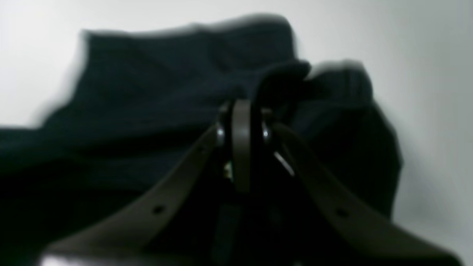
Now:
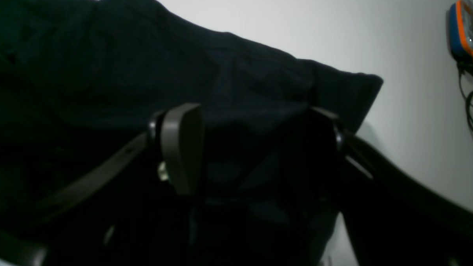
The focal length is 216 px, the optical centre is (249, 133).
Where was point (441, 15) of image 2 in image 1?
out of view
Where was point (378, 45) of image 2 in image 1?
[448, 124]
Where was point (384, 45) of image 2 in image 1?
[459, 119]
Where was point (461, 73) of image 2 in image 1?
out of view
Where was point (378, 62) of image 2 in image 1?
[457, 152]
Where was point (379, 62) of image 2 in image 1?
[458, 150]
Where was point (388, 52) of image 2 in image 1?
[470, 128]
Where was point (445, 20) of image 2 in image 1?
out of view
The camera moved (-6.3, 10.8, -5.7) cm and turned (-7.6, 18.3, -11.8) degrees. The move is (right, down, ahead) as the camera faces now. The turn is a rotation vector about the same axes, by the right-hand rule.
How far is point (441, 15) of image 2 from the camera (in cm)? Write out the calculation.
In image 1: out of view, so can't triangulate
Estimated depth ≈ 33.9 cm
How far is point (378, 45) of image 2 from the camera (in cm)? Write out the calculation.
In image 1: (448, 124)
Lens distortion: small
Corrected for the turn = (448, 124) rotated by (7.6, -18.3, 11.8) degrees = (348, 127)
Shift in y = 127 − 45 = 82 px
Pixels from centre = 127 − 133 = -6 px
Depth = (focal length × move down − pixels from centre × move ahead) ÷ shift = (216 × 10.8 − (-6) × (-5.7)) ÷ 82 = (2332.8 − 34.2) ÷ 82 = 2298.6 ÷ 82 = 28.0 cm
